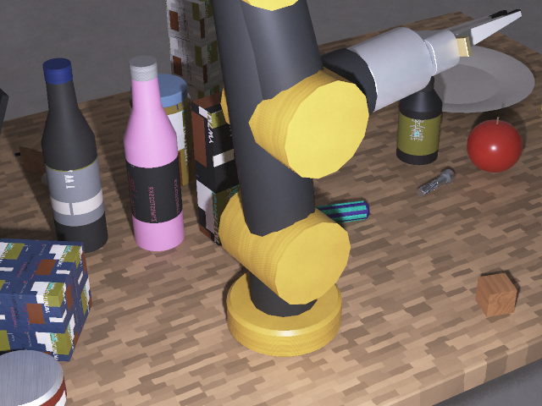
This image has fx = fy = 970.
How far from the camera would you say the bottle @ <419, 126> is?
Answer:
1.261 m
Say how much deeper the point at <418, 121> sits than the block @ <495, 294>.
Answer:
0.243 m
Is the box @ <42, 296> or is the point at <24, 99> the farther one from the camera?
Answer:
the point at <24, 99>
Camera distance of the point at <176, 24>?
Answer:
1.367 m
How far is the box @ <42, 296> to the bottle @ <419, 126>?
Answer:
0.561 m
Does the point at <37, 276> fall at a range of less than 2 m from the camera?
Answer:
yes
